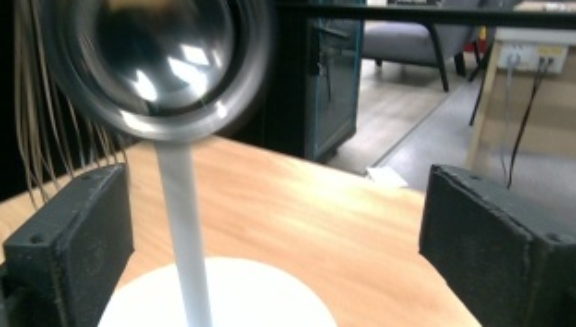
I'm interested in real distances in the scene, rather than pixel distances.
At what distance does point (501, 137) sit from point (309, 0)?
81.5cm

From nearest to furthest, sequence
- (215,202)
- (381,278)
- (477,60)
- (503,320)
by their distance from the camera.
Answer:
(503,320)
(381,278)
(215,202)
(477,60)

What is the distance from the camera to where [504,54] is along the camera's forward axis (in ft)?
4.37

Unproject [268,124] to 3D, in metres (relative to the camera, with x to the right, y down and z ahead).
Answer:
(-0.084, -0.159, 1.665)

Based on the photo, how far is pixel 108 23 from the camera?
0.17m

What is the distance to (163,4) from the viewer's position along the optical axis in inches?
7.01

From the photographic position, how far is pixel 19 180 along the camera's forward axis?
1.09 metres

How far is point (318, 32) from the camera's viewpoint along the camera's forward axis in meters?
1.53

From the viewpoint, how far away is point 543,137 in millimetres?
1379

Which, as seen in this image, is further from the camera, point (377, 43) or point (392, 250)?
point (377, 43)

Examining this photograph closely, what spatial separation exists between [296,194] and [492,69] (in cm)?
113.5

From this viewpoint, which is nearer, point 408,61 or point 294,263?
point 294,263

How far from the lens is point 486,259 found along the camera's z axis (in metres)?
0.08

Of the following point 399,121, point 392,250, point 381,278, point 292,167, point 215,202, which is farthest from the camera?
point 399,121

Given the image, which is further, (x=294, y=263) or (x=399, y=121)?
(x=399, y=121)

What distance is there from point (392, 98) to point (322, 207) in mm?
2583

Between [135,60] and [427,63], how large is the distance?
3.06m

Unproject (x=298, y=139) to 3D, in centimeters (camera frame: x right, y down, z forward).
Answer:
(3.7, -9.8, 167.0)

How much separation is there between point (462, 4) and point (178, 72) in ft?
10.54

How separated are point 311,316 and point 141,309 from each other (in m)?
0.14

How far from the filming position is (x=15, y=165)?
42.20 inches

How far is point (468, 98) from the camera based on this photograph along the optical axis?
2876 millimetres

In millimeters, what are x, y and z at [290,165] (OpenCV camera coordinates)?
(3, 3, 590)
